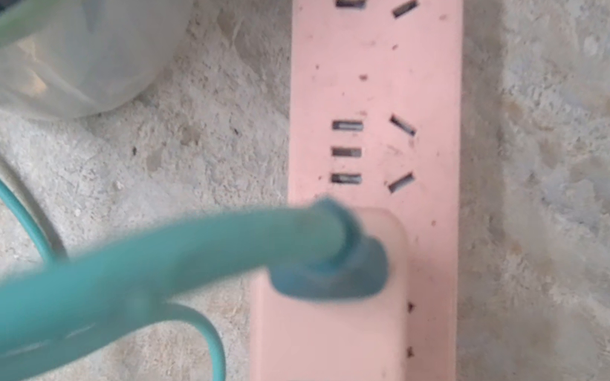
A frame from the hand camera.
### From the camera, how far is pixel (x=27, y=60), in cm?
12.0 cm

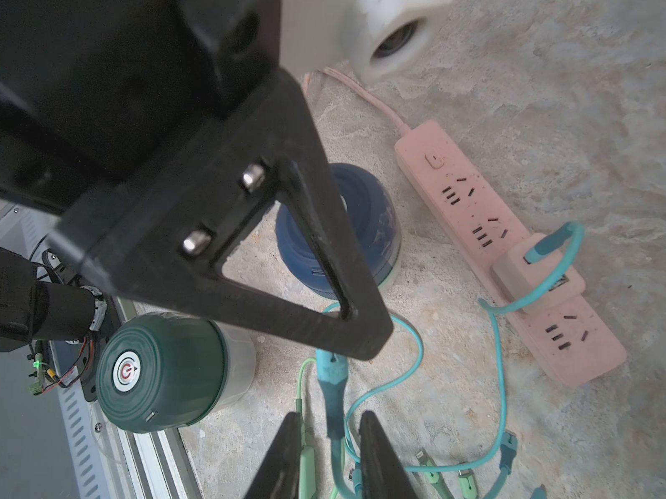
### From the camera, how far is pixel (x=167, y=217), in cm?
6.1 cm

